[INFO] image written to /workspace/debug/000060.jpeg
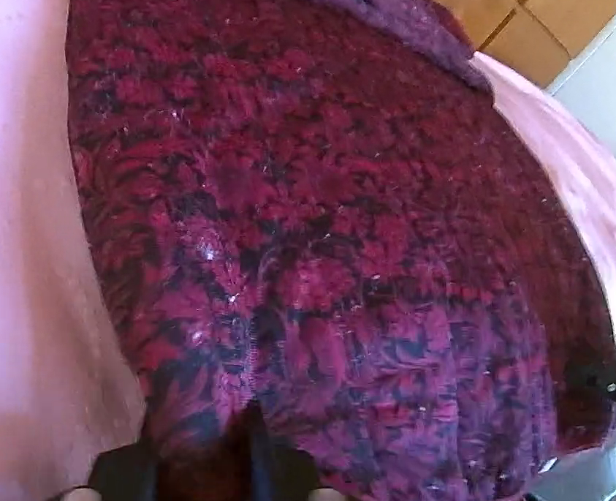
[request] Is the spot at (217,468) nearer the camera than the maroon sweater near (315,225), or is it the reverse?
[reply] the spot at (217,468)
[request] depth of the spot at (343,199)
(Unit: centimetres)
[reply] 18.8 cm
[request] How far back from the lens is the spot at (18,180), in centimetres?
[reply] 13.3 cm
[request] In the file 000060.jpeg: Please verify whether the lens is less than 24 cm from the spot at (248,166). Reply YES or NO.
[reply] YES
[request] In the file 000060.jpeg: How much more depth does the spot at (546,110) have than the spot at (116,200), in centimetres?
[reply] 72.9 cm
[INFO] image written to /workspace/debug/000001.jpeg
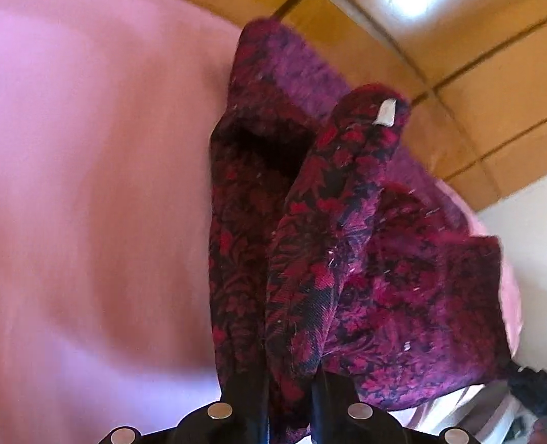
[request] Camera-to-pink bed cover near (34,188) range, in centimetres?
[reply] 11.6 cm
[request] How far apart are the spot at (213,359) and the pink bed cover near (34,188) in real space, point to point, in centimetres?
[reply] 12.0 cm
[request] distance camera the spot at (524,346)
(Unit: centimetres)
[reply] 85.0 cm
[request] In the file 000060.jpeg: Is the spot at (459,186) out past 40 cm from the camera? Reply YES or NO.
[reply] NO
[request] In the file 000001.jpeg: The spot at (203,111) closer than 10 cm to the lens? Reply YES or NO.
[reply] NO
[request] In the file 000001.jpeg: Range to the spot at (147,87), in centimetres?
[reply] 20.3 cm
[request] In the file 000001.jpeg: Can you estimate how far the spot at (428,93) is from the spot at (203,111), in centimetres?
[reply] 62.3 cm
